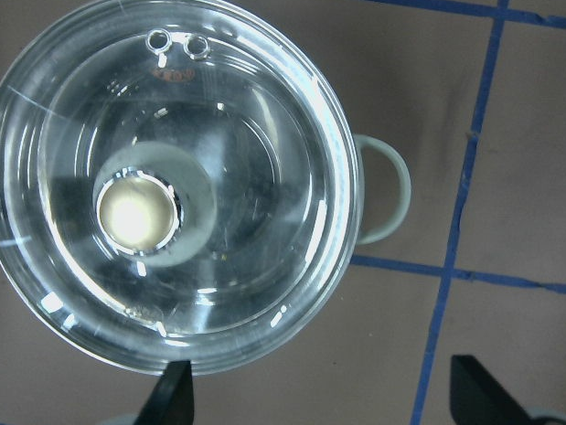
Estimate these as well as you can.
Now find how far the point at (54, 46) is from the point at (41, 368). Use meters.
0.335m

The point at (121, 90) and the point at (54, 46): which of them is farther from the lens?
the point at (121, 90)

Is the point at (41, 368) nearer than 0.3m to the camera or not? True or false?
false

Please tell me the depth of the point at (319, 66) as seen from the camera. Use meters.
0.380m

